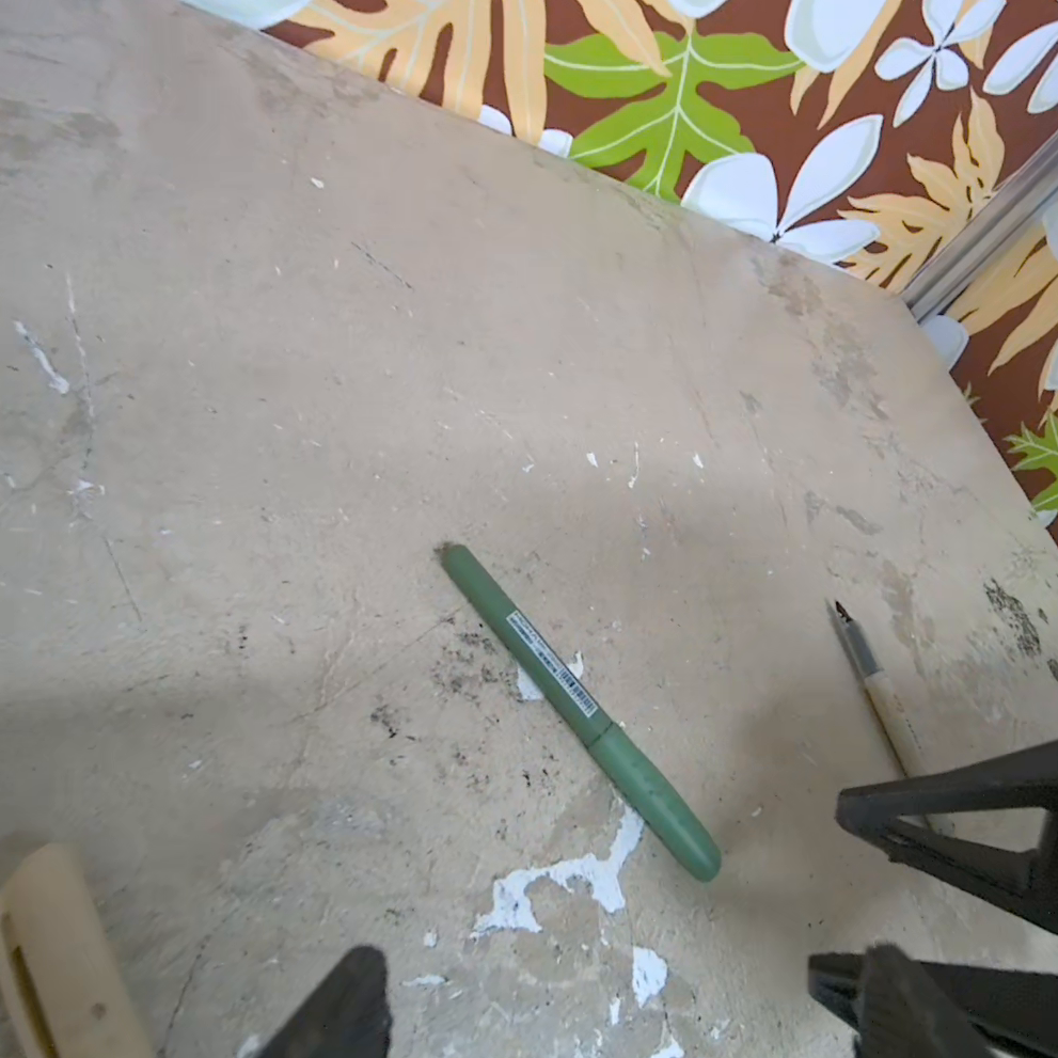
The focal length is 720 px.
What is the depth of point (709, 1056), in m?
0.222
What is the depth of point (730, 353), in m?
0.456
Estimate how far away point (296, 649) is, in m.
0.211
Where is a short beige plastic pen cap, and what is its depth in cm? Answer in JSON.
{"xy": [70, 998], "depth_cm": 14.3}
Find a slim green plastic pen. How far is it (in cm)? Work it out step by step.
Position in the image: (580, 710)
Opposite edges: (443, 544), (717, 876)
Size in the image = √((717 - 443)² + (876 - 544)²) = 430 px
Physical size ≈ 14.1 cm
Depth = focal length · physical size / size in the image = 720 · 14.1 / 430 = 23.6 cm
